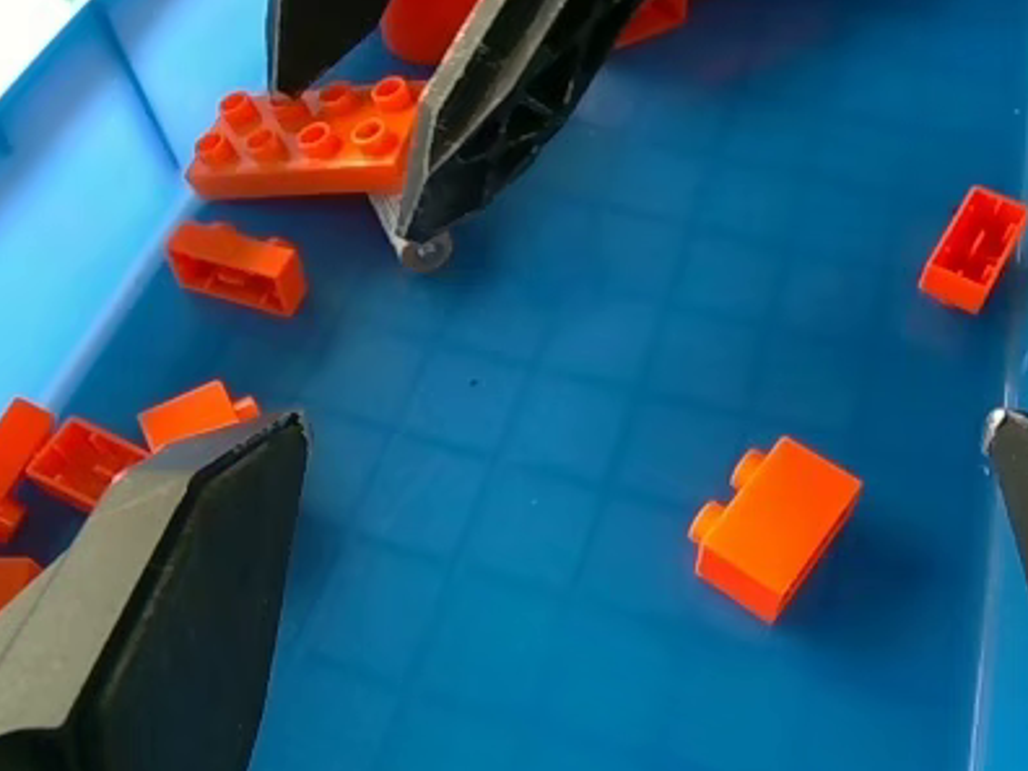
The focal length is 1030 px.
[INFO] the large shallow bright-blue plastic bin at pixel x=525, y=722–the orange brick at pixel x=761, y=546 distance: 2 inches.
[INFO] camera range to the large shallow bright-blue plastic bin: 8 inches.
